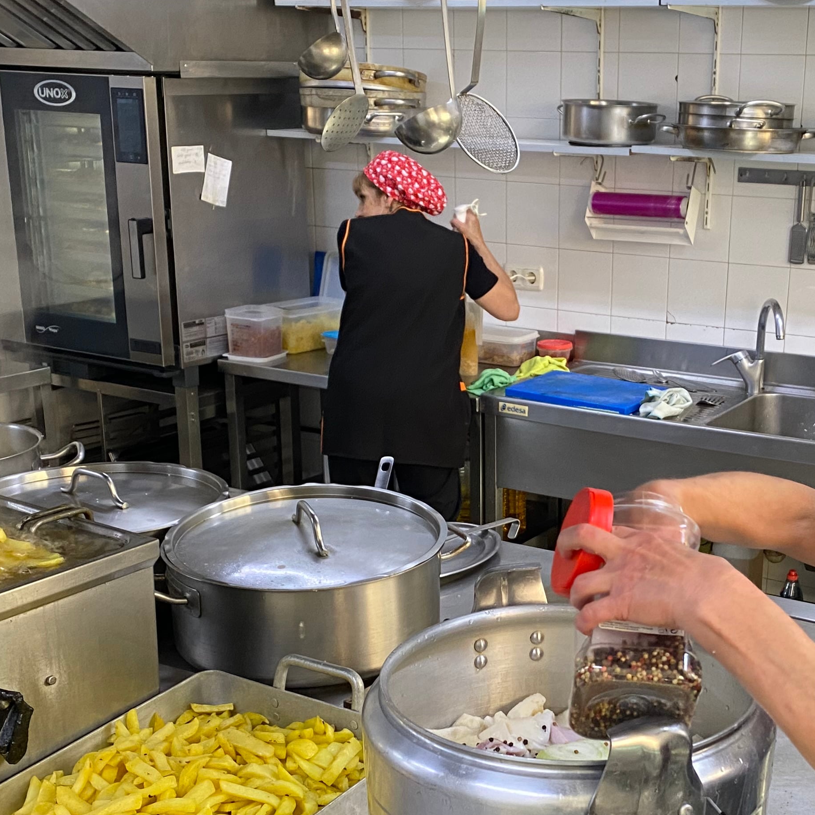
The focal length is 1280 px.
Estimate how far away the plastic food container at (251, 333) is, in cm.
457.0
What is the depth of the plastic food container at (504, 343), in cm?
452.7
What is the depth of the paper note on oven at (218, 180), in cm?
456.2
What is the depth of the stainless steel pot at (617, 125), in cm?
408.6
